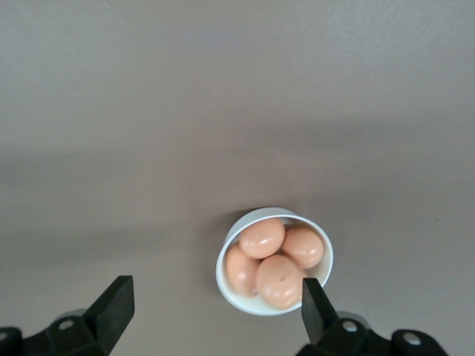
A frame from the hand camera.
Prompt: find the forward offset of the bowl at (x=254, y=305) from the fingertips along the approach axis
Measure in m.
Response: 0.128 metres

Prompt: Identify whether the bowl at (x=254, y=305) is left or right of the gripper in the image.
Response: Right

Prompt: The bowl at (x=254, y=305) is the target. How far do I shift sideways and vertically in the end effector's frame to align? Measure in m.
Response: Right by 0.028 metres and down by 0.089 metres

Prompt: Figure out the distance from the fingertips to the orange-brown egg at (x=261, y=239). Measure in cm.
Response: 11.6 centimetres

